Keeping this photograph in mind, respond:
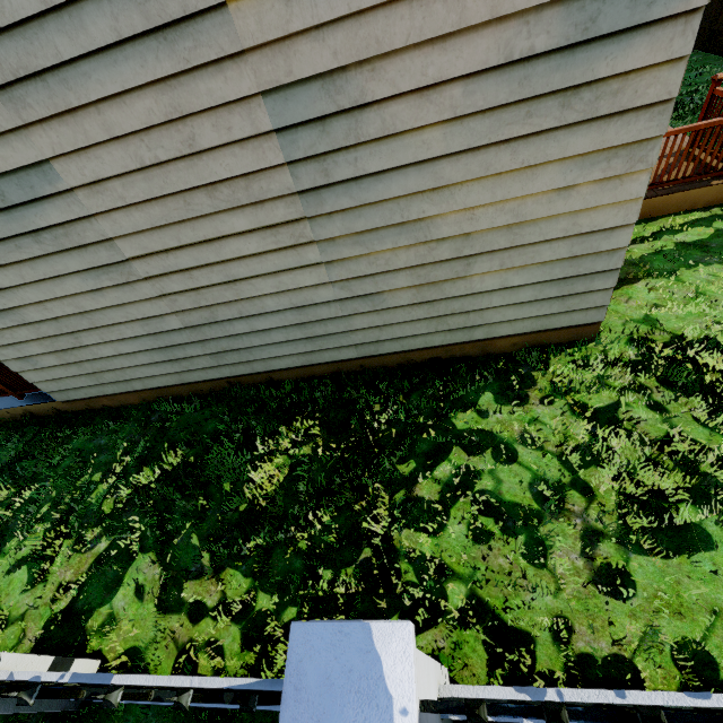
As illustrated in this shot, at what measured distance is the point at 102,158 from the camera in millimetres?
3100

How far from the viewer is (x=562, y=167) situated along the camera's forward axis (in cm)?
306

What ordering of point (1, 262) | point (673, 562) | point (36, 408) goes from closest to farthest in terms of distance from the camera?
point (673, 562) → point (1, 262) → point (36, 408)

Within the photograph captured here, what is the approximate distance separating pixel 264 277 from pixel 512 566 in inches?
146

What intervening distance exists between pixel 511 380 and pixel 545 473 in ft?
4.00

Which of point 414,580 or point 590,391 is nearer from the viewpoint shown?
point 414,580

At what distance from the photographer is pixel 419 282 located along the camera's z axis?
395 cm

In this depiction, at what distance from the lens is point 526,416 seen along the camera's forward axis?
4105 mm

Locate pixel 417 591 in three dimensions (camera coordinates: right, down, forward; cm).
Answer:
(50, 207, 325)

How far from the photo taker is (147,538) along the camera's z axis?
4242 millimetres

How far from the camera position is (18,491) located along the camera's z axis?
17.0ft

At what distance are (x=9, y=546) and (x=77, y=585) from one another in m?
1.45

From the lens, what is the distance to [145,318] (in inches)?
176

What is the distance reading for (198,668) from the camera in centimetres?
327

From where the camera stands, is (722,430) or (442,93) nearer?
(442,93)

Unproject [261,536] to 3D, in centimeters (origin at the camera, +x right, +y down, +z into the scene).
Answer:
(-107, 186, 386)

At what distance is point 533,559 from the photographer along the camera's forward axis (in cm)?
320

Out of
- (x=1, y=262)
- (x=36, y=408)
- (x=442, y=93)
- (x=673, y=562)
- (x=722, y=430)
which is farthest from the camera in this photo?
(x=36, y=408)

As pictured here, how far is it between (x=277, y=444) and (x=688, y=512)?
417 centimetres

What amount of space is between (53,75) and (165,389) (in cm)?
392

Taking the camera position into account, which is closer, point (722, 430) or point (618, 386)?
point (722, 430)

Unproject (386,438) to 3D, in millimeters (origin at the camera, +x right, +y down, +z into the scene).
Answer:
(306, 931, 4348)

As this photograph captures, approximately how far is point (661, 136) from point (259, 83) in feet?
10.4
